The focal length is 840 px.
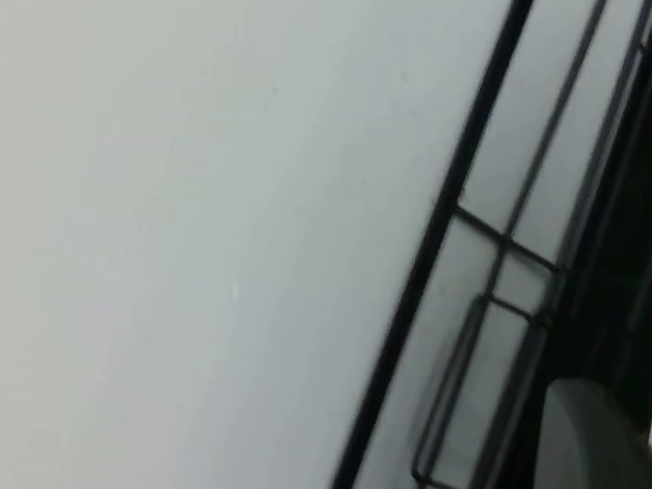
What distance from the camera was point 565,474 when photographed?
9.5 cm

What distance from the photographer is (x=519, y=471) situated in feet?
1.20

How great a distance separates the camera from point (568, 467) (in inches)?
3.68

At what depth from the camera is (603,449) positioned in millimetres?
91

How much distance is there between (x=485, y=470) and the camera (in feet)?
1.21

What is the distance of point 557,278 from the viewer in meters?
0.39

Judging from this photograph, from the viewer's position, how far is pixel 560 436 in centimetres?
10.1
